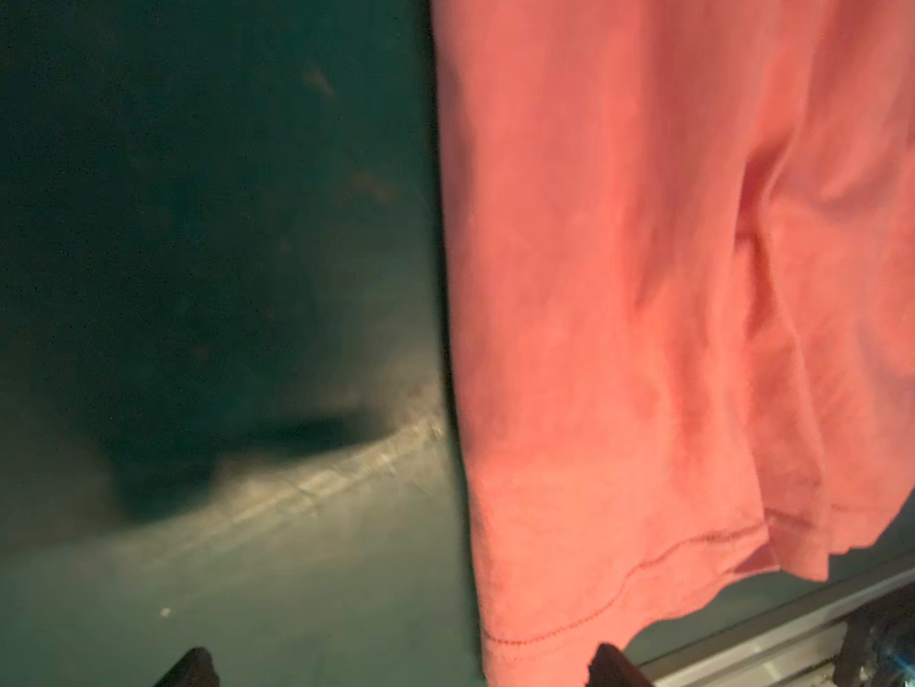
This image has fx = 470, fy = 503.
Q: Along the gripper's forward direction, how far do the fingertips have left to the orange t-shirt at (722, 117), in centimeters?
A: Around 6.7cm.
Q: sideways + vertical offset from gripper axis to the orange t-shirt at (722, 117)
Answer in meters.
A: Right: 0.081m; up: 0.089m.
